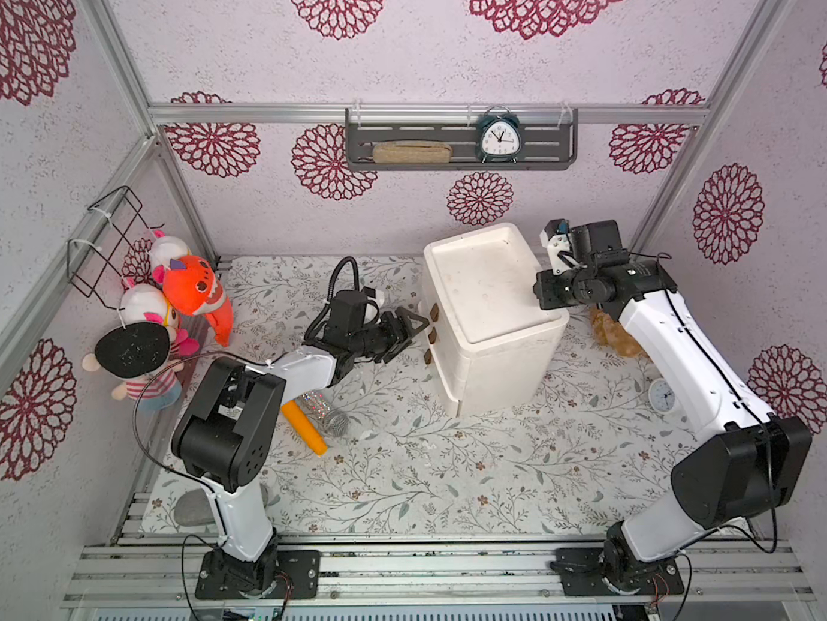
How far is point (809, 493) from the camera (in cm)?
74.9
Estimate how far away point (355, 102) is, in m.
0.93
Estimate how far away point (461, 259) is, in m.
0.90
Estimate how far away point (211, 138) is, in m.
1.01
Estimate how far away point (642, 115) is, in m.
0.95
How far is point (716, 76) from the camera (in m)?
0.90
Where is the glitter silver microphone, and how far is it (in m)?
(330, 424), 0.886 m
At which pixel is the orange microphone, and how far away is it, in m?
(296, 415), 0.920 m
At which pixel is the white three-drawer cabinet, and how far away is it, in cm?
(496, 344), 76.0 cm
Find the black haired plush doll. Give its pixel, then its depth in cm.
(138, 353), 77.8 cm
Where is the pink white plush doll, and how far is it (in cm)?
(148, 303), 87.4 cm
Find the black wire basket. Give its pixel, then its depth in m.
(99, 264), 0.774 m
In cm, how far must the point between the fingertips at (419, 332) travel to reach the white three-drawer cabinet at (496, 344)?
21.3
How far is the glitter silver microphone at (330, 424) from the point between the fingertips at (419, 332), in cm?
25.6
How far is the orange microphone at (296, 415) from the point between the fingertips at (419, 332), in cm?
30.5
